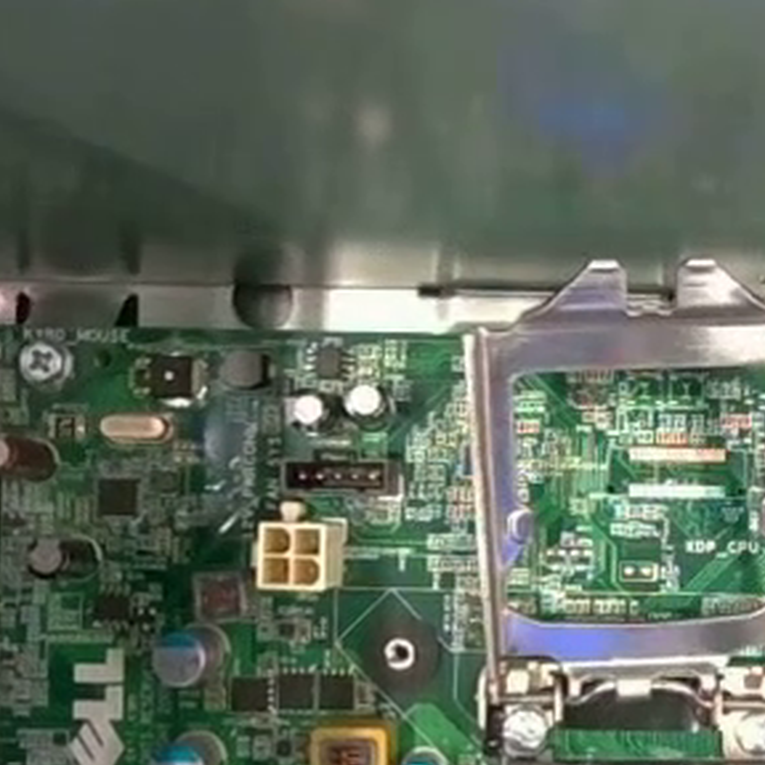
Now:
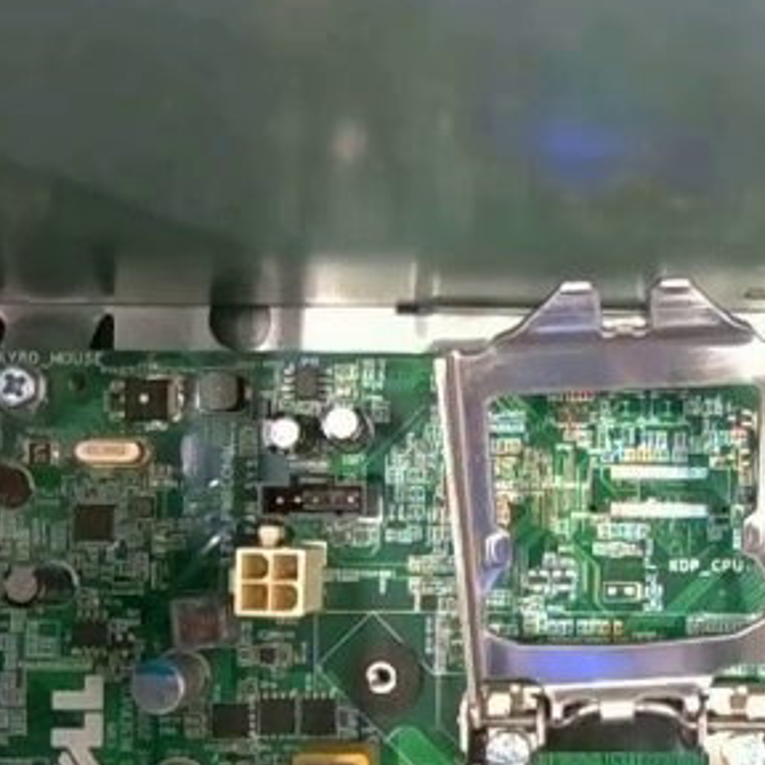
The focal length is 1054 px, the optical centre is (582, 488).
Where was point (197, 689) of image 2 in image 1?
[217, 663]
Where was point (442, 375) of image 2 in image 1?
[469, 351]
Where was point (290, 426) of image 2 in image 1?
[314, 403]
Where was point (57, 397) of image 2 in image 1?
[83, 372]
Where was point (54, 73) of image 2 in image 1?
[109, 37]
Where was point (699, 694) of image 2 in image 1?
[715, 673]
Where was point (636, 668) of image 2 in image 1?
[653, 646]
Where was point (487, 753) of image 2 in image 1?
[504, 729]
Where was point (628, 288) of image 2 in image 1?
[648, 273]
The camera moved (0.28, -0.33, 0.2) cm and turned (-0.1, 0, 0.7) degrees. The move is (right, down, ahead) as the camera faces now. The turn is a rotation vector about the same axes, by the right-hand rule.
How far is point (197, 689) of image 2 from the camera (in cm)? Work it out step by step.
In image 1: (217, 663)
Lens distortion: small
With the camera's turn undone = (217, 663) rotated by (0.1, 0, -0.7) degrees = (219, 666)
Shift in y = 666 − 689 = -23 px
Pixels from centre = 666 − 488 = 178 px
Depth = (focal length × move down − pixels from centre × move ahead) ÷ shift = (1054 × (-0.33) − 178 × 0.2) ÷ (-23) = (-347.82 − 35.6) ÷ (-23) = -383.42 ÷ (-23) = 16.7 cm
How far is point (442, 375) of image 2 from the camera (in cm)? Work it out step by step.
In image 1: (469, 351)
Lens distortion: small
With the camera's turn undone = (469, 351) rotated by (0.1, 0, -0.7) degrees = (467, 351)
Shift in x = 467 − 442 = 25 px
Pixels from centre = 467 − 582 = -115 px
Depth = (focal length × move right − pixels from centre × move ahead) ÷ shift = (1054 × 0.28 − (-115) × 0.2) ÷ 25 = (295.12 − (-23)) ÷ 25 = 318.12 ÷ 25 = 12.7 cm
